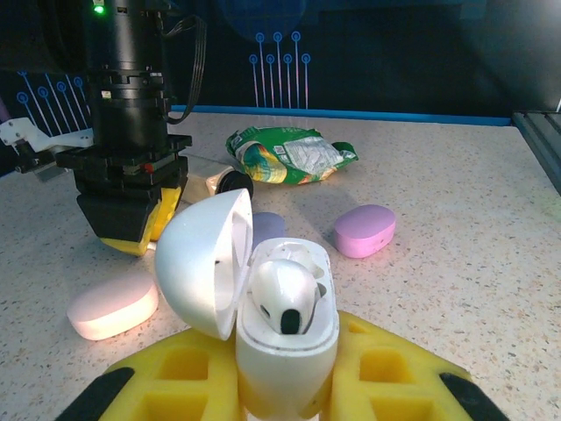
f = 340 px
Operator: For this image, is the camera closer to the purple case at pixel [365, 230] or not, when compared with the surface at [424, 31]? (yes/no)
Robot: yes
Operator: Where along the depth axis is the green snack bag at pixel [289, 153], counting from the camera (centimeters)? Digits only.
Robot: 42.4
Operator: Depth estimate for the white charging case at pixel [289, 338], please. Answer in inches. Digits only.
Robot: 2.4
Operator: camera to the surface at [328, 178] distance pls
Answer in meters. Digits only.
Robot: 0.419
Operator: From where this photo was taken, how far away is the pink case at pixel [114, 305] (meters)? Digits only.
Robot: 0.230
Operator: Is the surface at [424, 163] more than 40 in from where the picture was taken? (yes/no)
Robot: no
